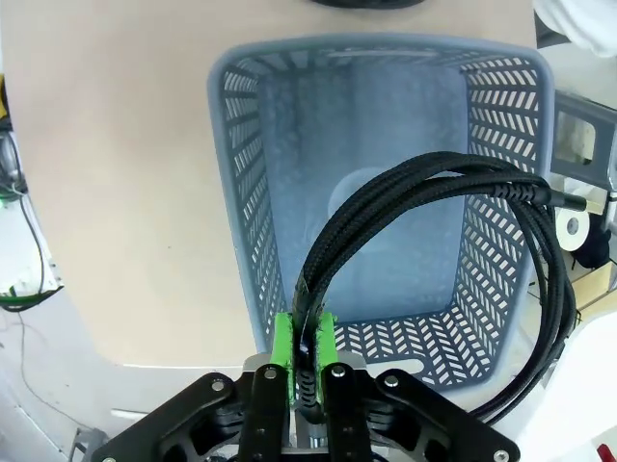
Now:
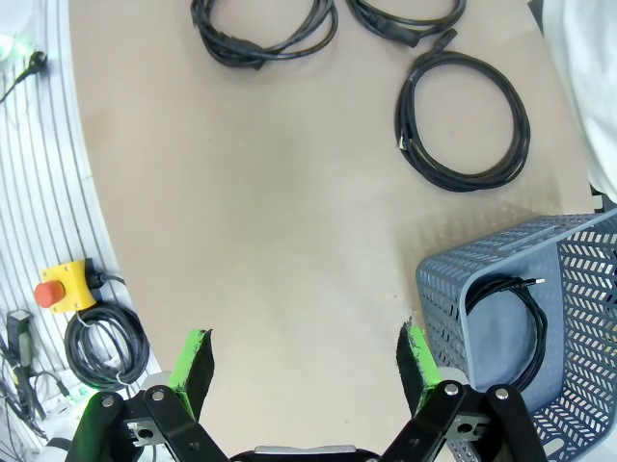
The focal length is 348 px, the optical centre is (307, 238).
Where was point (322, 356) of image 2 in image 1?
[147, 164]
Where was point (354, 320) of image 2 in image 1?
[181, 127]
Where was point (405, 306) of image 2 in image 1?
hidden
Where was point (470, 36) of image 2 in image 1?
out of view
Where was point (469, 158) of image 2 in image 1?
out of view
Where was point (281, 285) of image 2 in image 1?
[118, 82]
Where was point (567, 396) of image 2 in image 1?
[453, 314]
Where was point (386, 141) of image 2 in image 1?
out of view
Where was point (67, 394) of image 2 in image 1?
out of view
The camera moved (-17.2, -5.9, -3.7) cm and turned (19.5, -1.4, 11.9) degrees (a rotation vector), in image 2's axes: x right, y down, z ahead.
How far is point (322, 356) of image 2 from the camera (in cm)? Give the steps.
In image 1: (147, 164)
Lens distortion: too large to triangulate
Depth ≈ 36.6 cm
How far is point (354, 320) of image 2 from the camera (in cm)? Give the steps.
In image 1: (181, 127)
Lens distortion: too large to triangulate
Depth ≈ 36.4 cm
